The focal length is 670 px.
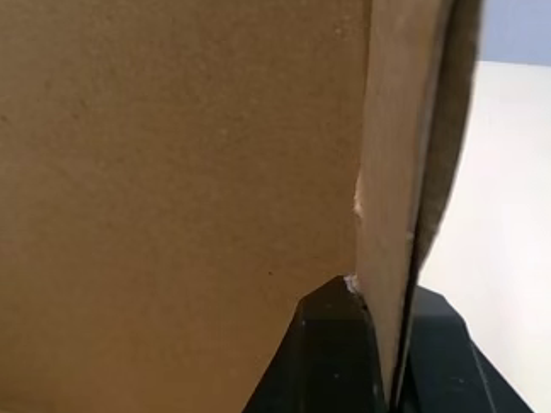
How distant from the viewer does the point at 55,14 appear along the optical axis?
10.8 cm

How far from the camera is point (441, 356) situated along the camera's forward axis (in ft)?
0.23

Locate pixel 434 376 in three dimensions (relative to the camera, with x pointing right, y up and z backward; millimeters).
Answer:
(16, -17, -67)

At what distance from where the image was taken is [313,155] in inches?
4.16

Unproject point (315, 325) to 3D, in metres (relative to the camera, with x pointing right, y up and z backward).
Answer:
(0.005, -0.014, -0.075)

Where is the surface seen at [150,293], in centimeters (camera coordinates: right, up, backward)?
(-2.8, -2.0, -15.2)

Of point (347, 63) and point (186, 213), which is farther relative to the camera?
point (186, 213)

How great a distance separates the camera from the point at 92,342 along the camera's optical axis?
0.586 ft

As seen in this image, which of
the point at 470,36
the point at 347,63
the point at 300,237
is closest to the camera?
the point at 470,36

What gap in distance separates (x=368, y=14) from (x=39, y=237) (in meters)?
0.10

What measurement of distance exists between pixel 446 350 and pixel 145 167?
0.236 ft

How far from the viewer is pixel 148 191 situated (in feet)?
0.42

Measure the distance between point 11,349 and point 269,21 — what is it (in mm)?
149

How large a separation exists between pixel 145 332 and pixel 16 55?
75 mm

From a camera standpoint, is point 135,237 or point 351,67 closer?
point 351,67

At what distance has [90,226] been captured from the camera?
14.3 centimetres

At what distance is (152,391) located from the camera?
0.613 ft

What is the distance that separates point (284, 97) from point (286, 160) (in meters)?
0.01

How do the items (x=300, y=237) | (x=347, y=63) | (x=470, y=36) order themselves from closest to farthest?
(x=470, y=36) < (x=347, y=63) < (x=300, y=237)

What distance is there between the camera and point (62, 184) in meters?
0.14

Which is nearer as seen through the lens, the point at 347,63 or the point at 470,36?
the point at 470,36

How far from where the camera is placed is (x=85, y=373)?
0.19 metres

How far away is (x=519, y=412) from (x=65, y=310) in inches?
5.21
